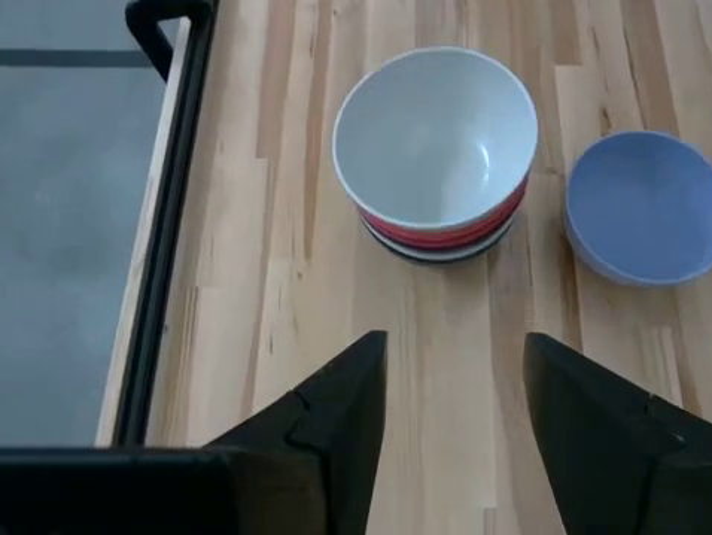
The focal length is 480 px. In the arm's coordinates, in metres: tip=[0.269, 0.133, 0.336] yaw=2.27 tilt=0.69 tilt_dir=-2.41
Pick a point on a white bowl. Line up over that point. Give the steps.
White bowl: pixel (435, 125)
Going straight down, the gripper lands at: (443, 422)
Offset right in the picture: about -0.003 m
Offset up in the picture: about 0.229 m
Picture right, in the arm's axes = (cos(yaw), sin(yaw)) = (cos(2.27), sin(2.27)) = (-0.644, 0.765)
Picture up, in the arm's axes = (-sin(yaw), cos(yaw)) = (-0.765, -0.644)
Move = offset right * picture right + offset up * picture up = -0.003 * (-0.644, 0.765) + 0.229 * (-0.765, -0.644) = (-0.173, -0.150) m
Goal = tip + move = (0.269, 0.133) + (-0.173, -0.150) = (0.096, -0.017) m
Distance to move = sqrt((-0.173)^2 + (-0.150)^2) = 0.229 m
Lined up before the move (within 0.02 m)? 0.229 >= 0.02, so no
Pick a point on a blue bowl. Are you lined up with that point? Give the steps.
Blue bowl: pixel (650, 203)
Going straight down, the gripper lands at: (443, 422)
Offset right in the picture: about 0.211 m
Offset up in the picture: about 0.207 m
Picture right, in the arm's axes = (cos(yaw), sin(yaw)) = (cos(2.27), sin(2.27)) = (-0.644, 0.765)
Picture up, in the arm's axes = (-sin(yaw), cos(yaw)) = (-0.765, -0.644)
Move = offset right * picture right + offset up * picture up = 0.211 * (-0.644, 0.765) + 0.207 * (-0.765, -0.644) = (-0.294, 0.028) m
Goal = tip + move = (0.269, 0.133) + (-0.294, 0.028) = (-0.025, 0.161) m
Distance to move = sqrt((-0.294)^2 + 0.028^2) = 0.295 m
Lined up (within 0.02 m)? 0.295 >= 0.02, so no
